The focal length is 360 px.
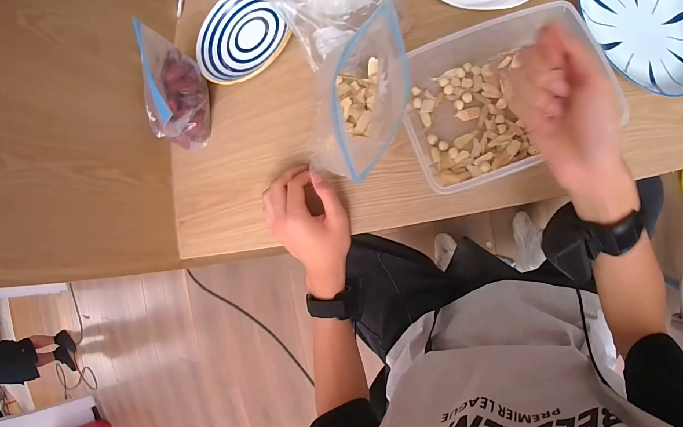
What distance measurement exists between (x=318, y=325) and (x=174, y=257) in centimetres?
26.9

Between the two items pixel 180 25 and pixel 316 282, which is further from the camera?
pixel 180 25

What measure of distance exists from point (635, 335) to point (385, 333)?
1.361 ft

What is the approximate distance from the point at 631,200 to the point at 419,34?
0.311 meters

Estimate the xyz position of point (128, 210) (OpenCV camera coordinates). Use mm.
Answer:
(-310, -1, 451)

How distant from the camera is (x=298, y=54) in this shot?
457 millimetres

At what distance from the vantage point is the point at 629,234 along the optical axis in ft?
0.698

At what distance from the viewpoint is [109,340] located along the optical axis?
192.0cm

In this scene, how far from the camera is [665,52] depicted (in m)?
0.271

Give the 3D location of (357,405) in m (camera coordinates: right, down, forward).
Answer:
(0.017, 0.251, 0.417)

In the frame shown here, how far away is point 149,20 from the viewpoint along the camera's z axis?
50.9 centimetres

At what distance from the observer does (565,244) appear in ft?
0.774

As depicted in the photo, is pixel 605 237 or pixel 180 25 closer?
pixel 605 237

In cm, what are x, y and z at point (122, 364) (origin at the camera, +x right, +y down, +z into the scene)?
(-145.9, 100.8, 186.8)

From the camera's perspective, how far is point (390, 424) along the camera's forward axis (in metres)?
0.345

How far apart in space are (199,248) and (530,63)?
1.622 ft

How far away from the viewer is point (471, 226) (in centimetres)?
115.5

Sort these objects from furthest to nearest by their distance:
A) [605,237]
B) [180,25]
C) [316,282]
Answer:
[180,25], [316,282], [605,237]

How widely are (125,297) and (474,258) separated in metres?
2.021

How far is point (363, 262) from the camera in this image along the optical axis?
2.186ft

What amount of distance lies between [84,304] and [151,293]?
2.987ft

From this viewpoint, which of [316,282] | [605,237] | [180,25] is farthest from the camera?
[180,25]
